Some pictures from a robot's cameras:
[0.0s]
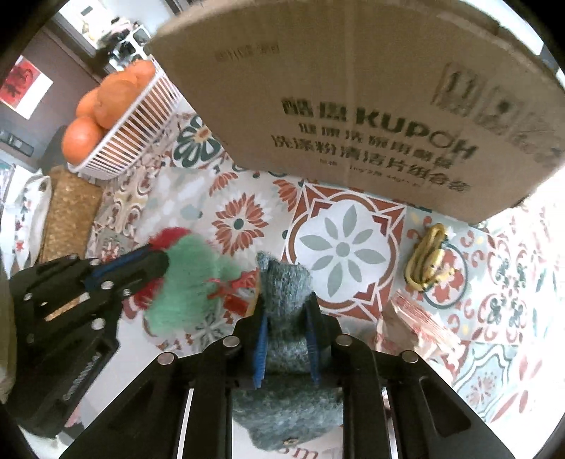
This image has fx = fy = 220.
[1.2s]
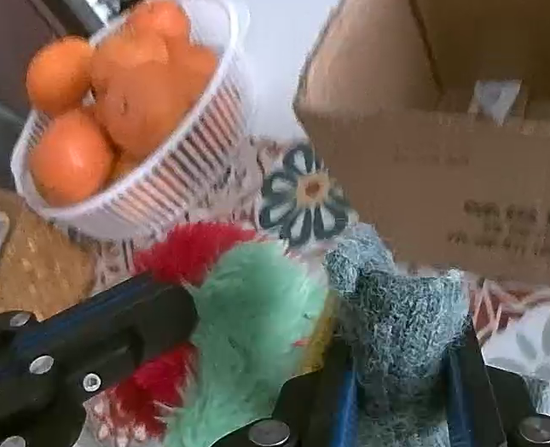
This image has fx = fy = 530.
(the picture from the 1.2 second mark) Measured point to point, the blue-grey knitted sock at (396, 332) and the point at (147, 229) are thirty-seven centimetres apart.
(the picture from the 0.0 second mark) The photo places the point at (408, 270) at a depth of fourteen centimetres.
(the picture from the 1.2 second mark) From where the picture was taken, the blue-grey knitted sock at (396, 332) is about ten centimetres away.
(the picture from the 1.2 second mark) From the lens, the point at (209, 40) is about fifty centimetres away.
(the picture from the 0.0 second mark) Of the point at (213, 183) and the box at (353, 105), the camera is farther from the point at (213, 183).
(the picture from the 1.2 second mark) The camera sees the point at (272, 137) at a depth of forty-four centimetres.
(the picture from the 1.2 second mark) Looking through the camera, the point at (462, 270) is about thirty centimetres away.
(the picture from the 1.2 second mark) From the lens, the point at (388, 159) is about twenty-two centimetres away.
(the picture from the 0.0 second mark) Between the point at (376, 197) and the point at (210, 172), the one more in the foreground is the point at (376, 197).
